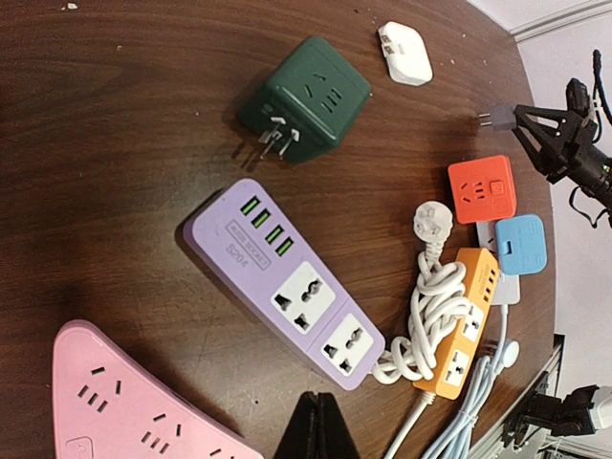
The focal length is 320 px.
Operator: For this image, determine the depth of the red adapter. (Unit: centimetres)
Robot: 27.2
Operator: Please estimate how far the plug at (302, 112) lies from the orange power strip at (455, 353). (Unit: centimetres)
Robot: 25.3
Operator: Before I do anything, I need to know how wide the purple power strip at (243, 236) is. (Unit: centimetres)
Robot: 5.1
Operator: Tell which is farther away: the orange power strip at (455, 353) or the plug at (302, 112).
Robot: orange power strip
